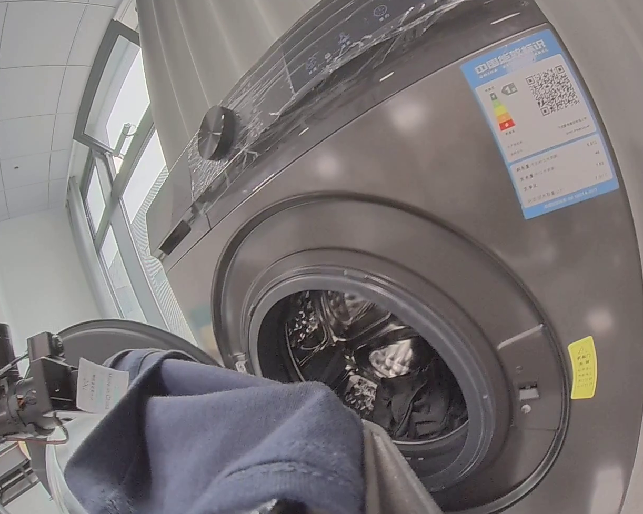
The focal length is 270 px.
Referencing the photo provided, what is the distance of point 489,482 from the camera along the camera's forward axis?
20.2 centimetres

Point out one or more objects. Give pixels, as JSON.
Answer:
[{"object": "cloth", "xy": [210, 445]}]

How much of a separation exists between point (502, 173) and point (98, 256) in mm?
3801

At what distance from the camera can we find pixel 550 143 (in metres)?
0.126

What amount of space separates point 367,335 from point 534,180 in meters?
0.525

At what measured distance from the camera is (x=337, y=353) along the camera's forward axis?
2.048ft

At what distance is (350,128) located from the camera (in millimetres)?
199

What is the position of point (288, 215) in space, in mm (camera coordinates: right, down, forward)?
(-32, -40, 263)

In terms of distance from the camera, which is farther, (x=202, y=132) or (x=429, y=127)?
(x=202, y=132)

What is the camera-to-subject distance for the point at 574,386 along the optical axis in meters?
0.138

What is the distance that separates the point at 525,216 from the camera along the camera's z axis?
0.478 feet

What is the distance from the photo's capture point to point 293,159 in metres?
0.236

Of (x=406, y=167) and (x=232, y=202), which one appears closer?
(x=406, y=167)

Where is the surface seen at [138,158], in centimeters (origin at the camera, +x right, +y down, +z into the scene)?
(-138.6, -75.6, 182.1)

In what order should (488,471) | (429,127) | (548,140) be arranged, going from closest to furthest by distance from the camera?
(548,140)
(429,127)
(488,471)

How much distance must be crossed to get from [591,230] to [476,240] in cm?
7.8

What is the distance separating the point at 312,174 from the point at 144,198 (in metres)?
2.185

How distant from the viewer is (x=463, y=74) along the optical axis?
14.5cm
